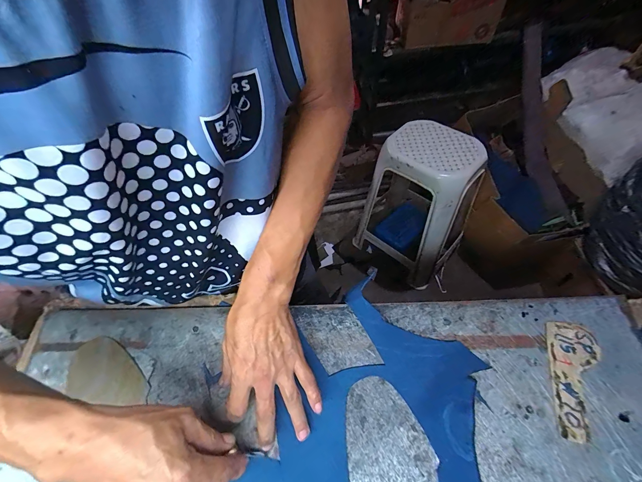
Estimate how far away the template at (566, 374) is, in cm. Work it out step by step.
Edges: (570, 323), (585, 443)
Physical span ≈ 14.1 cm
Apparent span = √((585 - 570)² + (443 - 323)²) = 121 px
Focal length ≈ 280 px
Depth = focal length · physical span / apparent span = 280 · 14.1 / 121 = 32.6 cm
